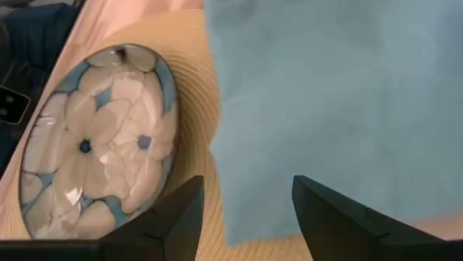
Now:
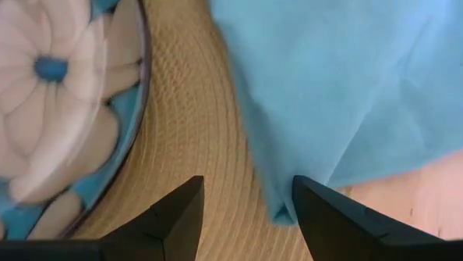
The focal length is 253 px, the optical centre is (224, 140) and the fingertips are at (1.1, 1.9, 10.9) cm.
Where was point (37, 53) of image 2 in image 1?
[140, 134]
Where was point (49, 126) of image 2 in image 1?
[139, 173]
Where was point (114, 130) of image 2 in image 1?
[159, 177]
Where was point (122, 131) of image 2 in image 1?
[163, 178]
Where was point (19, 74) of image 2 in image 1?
[132, 146]
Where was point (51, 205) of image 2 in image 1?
[132, 215]
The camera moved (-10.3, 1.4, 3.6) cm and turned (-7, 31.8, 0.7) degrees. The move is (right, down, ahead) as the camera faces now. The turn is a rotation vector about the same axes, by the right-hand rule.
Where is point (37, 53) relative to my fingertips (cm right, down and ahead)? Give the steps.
Match in image 1: (140, 134)
Lens distortion: small
Without the rotation = (140, 134) rotated by (7, -31.8, -0.7) degrees = (-83, 94)
Shift in x = -83 − 37 = -120 px
Pixels from centre = -83 − 224 = -307 px
Depth = (focal length × move right − pixels from centre × move ahead) ÷ shift = (253 × (-10.3) − (-307) × 3.6) ÷ (-120) = (-2605.9 − (-1105.2)) ÷ (-120) = -1500.7 ÷ (-120) = 12.5 cm
Right of the camera = (x − centre x) × depth ÷ focal length = (37 − 224) × 12.5 ÷ 253 = -9.2 cm
Down from the camera = (y − centre y) × depth ÷ focal length = (53 − 140) × 12.5 ÷ 253 = -4.3 cm
From the fingertips = (right, down, depth) − fingertips = (-9.2, -4.3, 12.5) − (1.1, 1.9, 10.9) = (-10.3, -6.2, 1.6) cm
Between the fingers? no
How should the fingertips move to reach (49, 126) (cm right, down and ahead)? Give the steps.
Match in image 1: (139, 173)
Lens distortion: small
Without the rotation = (139, 173) rotated by (7, -31.8, -0.7) degrees = (-78, 152)
Shift in x = -78 − 49 = -127 px
Pixels from centre = -78 − 224 = -302 px
Depth = (focal length × move right − pixels from centre × move ahead) ÷ shift = (253 × (-10.3) − (-302) × 3.6) ÷ (-127) = (-2605.9 − (-1087.2)) ÷ (-127) = -1518.7 ÷ (-127) = 12.0 cm
Right of the camera = (x − centre x) × depth ÷ focal length = (49 − 224) × 12.0 ÷ 253 = -8.3 cm
Down from the camera = (y − centre y) × depth ÷ focal length = (126 − 140) × 12.0 ÷ 253 = -0.7 cm
From the fingertips = (right, down, depth) − fingertips = (-8.3, -0.7, 12.0) − (1.1, 1.9, 10.9) = (-9.4, -2.6, 1.1) cm
Between the fingers? no
